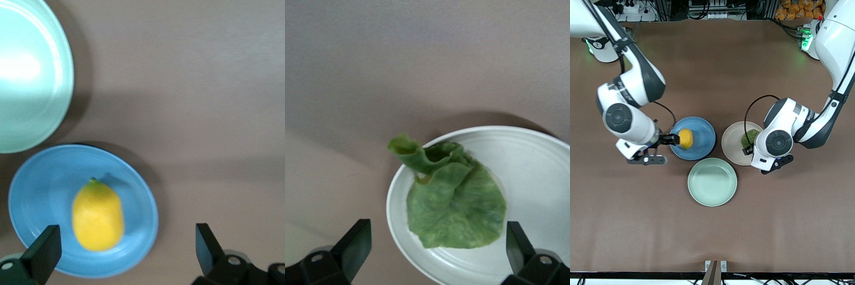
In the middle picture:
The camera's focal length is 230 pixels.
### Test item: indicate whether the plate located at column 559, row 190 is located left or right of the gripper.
Right.

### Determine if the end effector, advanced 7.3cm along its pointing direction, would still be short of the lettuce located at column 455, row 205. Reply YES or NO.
NO.

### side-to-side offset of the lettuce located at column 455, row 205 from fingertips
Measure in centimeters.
Right by 1.2cm.

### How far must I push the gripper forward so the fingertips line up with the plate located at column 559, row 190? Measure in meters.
0.036m.

